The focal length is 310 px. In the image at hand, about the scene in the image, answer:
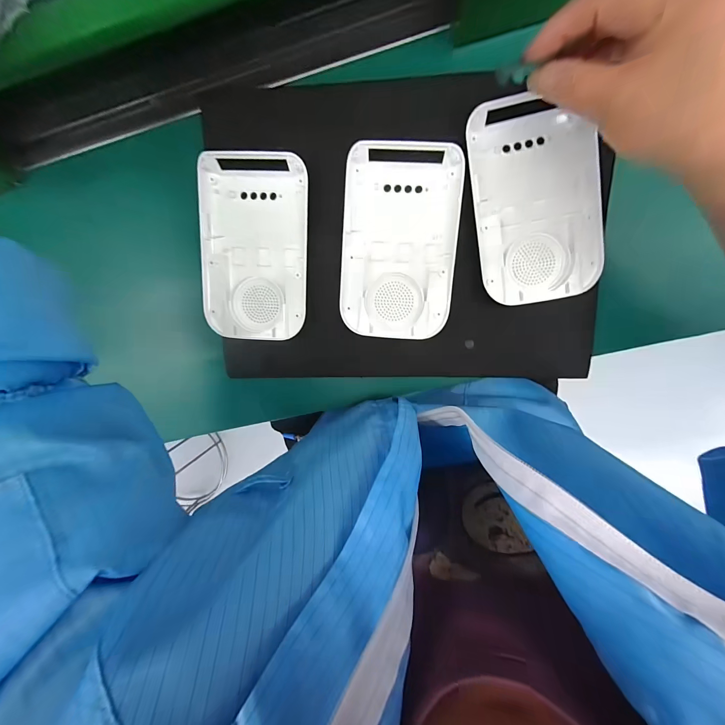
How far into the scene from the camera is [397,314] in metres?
0.292

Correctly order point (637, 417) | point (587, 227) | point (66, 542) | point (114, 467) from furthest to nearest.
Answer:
point (637, 417)
point (587, 227)
point (114, 467)
point (66, 542)

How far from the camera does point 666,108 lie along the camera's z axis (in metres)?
0.153

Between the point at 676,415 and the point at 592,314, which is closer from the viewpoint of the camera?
the point at 592,314

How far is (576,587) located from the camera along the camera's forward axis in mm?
119

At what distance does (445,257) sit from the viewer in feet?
0.876

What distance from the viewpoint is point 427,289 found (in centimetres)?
27.5

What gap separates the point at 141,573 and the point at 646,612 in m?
0.199

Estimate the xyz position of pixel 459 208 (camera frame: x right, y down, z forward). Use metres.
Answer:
(0.080, -0.127, 0.256)

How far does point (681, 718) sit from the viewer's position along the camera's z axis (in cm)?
9.3

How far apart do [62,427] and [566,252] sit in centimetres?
36.5

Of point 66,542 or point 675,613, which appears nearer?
point 675,613

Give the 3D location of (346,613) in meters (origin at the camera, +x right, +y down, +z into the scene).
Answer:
(-0.007, 0.113, 0.139)

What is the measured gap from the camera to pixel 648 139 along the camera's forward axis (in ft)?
0.541

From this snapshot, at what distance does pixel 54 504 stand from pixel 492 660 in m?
0.205

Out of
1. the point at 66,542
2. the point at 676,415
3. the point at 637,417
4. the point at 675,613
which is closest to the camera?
the point at 675,613

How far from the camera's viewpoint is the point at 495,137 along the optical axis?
0.837 ft

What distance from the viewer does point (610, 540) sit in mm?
122

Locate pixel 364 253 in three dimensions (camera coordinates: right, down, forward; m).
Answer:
(0.002, -0.097, 0.276)

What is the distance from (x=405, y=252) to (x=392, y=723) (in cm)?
28.8

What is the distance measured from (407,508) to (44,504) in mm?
167

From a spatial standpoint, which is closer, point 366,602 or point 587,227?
point 366,602

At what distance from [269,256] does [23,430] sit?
0.207 metres
